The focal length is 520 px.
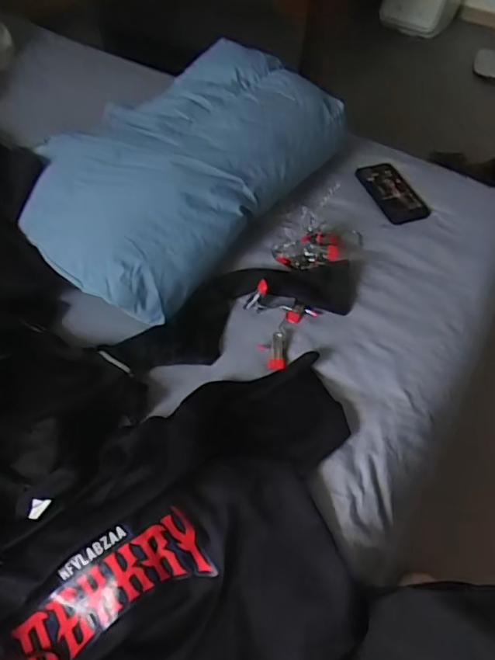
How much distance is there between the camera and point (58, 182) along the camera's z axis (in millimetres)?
766

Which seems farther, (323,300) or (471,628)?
(323,300)

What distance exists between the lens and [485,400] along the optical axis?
1235 mm

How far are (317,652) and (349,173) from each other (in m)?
0.819

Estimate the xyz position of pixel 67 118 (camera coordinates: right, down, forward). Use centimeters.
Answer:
(-43.8, -51.5, 127.4)

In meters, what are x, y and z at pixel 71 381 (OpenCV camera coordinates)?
(-0.232, 0.068, 0.690)

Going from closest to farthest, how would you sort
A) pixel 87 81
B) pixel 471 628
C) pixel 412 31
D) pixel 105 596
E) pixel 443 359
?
pixel 471 628, pixel 105 596, pixel 443 359, pixel 87 81, pixel 412 31

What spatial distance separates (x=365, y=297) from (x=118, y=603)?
21.64 inches

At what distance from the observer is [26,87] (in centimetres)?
121.4

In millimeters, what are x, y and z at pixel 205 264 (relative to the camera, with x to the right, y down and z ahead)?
(-64, -102, 811)

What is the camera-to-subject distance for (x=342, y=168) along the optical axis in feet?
3.370

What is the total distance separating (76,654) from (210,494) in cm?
20.2

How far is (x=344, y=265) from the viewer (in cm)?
88.1

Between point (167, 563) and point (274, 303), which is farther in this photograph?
point (274, 303)

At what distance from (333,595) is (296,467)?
14.2 cm

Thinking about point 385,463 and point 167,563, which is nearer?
point 167,563

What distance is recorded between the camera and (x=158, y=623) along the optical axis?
540mm

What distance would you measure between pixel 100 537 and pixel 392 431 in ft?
1.268

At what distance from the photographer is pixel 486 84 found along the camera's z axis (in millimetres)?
2260

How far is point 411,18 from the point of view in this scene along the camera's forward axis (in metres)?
2.417

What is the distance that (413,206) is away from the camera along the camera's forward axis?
99.4 cm

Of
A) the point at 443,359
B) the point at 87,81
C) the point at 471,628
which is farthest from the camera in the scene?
the point at 87,81

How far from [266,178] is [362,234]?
21.8 cm
